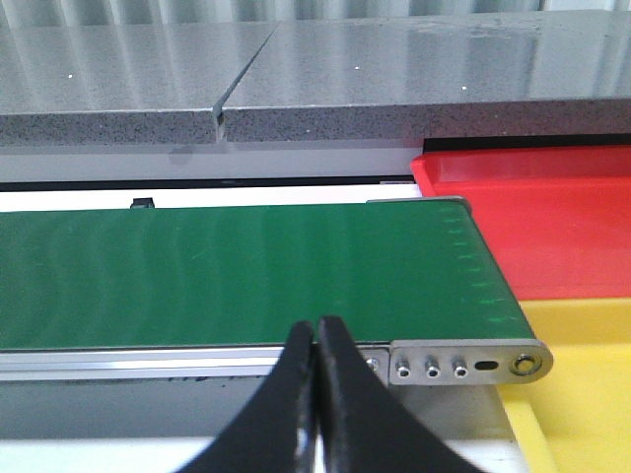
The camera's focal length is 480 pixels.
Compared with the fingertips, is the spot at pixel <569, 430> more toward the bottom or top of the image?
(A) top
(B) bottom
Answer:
(B) bottom
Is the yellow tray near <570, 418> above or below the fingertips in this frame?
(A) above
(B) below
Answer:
(B) below
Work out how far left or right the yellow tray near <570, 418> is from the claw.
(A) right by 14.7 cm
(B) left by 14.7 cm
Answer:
(A) right by 14.7 cm
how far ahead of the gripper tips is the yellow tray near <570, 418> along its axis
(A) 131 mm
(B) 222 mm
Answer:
(A) 131 mm
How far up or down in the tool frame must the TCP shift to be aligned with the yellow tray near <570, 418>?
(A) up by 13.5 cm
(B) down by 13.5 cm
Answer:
(B) down by 13.5 cm
